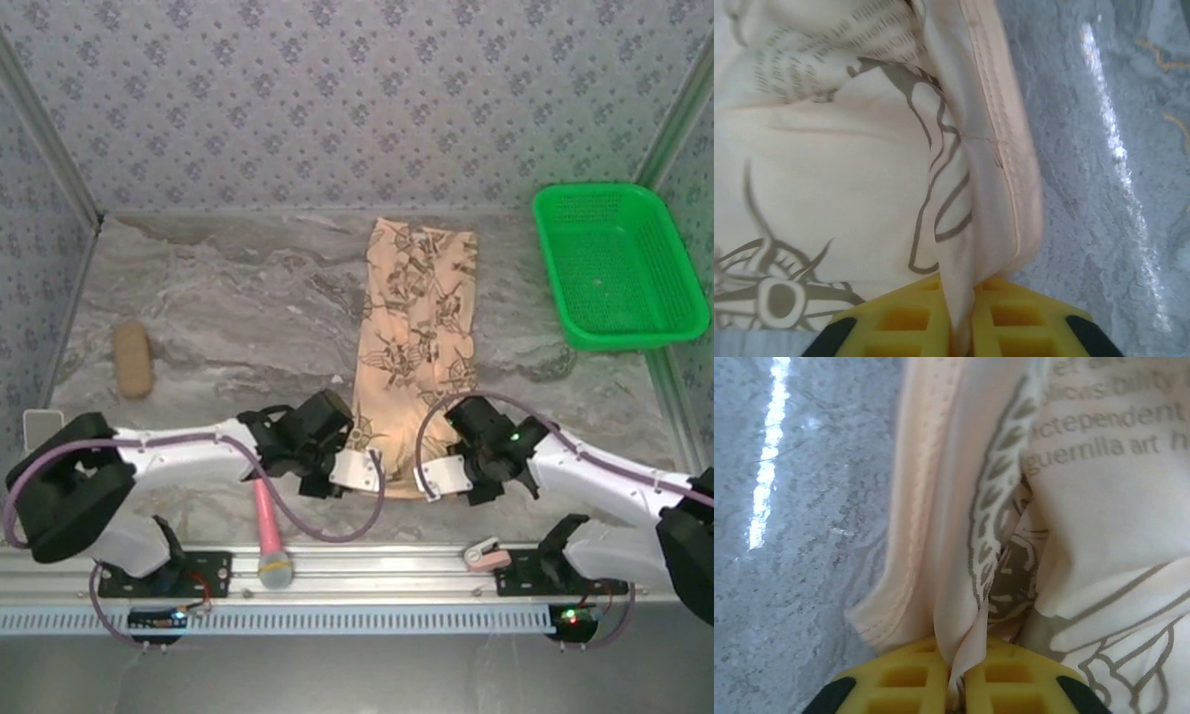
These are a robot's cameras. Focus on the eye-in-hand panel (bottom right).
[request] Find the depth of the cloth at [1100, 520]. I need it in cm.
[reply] 7
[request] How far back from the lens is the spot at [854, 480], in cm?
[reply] 8
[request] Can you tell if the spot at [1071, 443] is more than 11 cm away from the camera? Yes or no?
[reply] no
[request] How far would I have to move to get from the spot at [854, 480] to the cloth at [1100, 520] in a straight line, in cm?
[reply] 6
